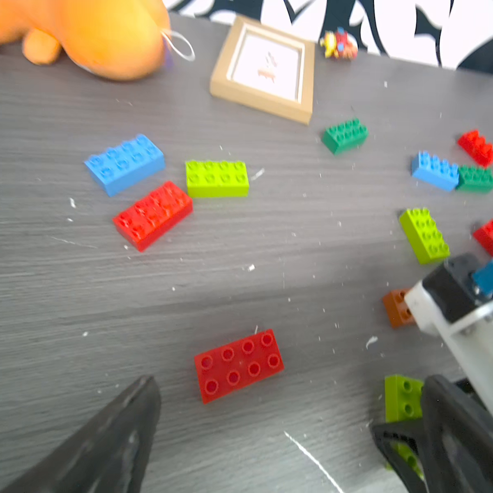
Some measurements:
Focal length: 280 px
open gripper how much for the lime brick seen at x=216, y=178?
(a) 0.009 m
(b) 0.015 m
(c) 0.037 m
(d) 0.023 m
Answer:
(c)
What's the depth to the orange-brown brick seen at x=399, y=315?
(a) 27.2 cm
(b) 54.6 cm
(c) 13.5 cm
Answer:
(a)
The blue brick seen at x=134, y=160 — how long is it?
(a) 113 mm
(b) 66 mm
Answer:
(b)
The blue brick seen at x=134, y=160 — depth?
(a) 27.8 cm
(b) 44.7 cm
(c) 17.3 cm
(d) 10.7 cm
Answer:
(a)
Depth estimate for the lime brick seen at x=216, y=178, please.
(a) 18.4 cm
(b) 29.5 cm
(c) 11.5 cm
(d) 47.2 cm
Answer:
(b)
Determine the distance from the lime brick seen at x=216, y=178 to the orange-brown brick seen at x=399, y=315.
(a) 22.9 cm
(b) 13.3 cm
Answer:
(a)
